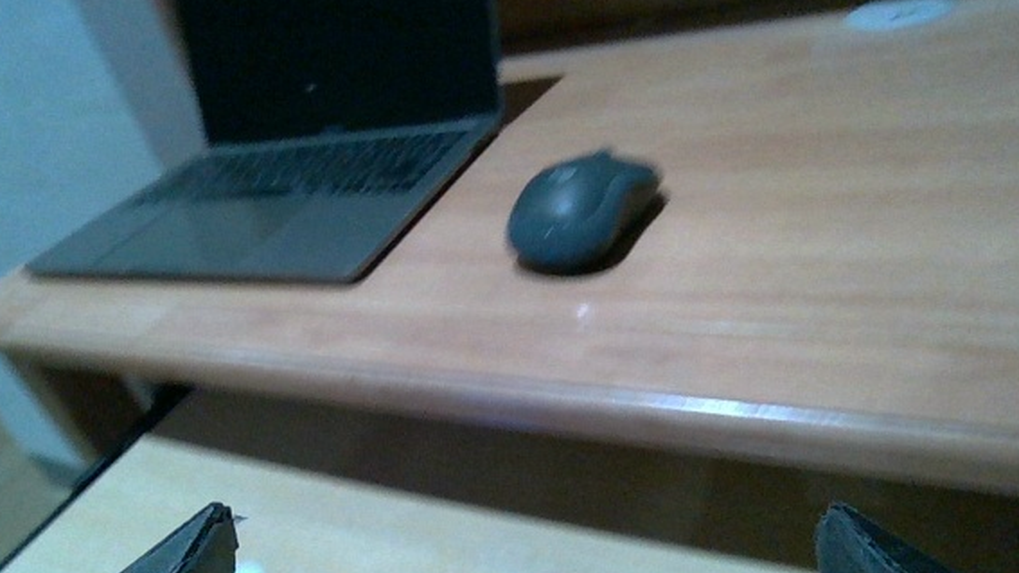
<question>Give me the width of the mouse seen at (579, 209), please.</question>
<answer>1.8 in</answer>
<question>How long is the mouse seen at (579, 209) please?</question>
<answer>2.6 in</answer>
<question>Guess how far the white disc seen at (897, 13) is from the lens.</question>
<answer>18.4 in</answer>
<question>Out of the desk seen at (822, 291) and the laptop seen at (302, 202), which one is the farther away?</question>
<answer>the laptop</answer>
